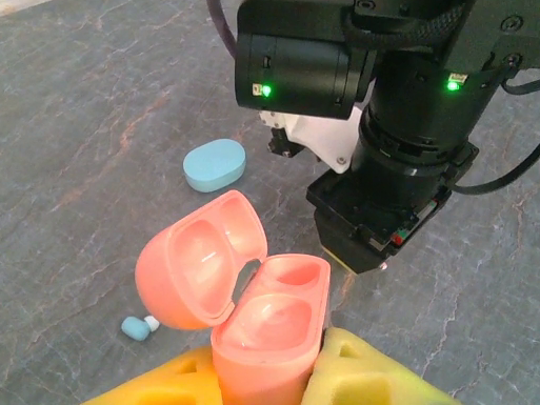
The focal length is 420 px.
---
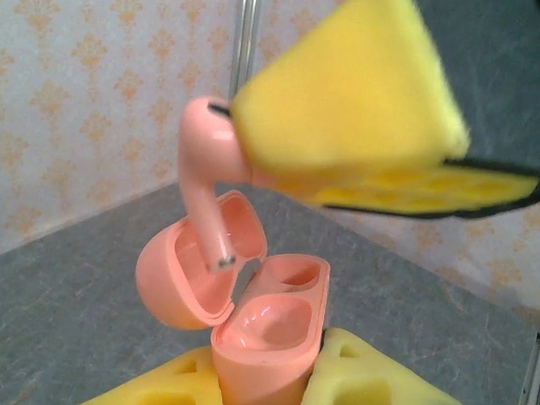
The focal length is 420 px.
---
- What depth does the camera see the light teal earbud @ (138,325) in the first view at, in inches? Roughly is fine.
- 12 inches
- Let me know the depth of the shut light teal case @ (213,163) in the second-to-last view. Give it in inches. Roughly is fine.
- 15 inches
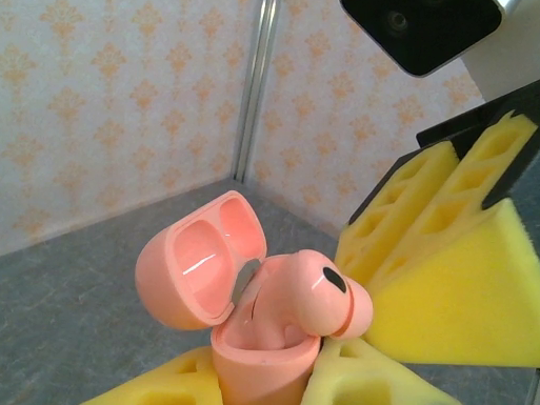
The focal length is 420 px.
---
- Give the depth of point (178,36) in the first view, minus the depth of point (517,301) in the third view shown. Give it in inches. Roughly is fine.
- 17 inches
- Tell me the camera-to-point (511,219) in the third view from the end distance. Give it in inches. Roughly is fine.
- 15 inches
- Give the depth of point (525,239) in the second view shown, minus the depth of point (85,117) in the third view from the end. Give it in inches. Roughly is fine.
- 10 inches
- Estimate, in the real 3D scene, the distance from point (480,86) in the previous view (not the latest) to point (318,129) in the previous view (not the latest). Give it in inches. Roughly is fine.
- 1 inch
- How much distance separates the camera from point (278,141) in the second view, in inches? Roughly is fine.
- 3 inches
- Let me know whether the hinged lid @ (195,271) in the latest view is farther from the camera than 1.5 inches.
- yes
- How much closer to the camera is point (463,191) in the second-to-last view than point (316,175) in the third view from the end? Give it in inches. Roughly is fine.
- 12 inches
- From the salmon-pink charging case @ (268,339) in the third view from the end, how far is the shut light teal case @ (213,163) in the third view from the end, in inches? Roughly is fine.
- 12 inches
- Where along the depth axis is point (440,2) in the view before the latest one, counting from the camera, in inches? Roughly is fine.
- 3 inches
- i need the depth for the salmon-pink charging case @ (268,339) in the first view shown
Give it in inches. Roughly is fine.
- 3 inches
